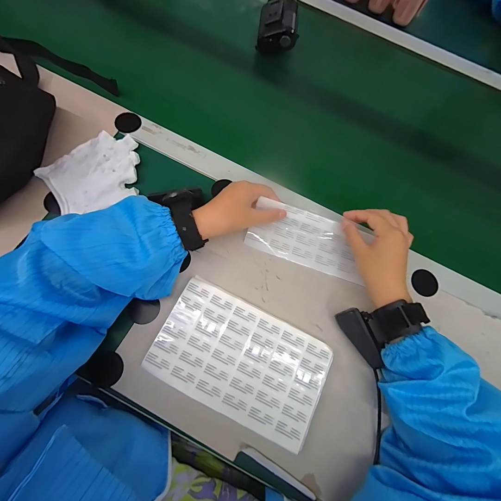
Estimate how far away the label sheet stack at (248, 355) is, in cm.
31.4
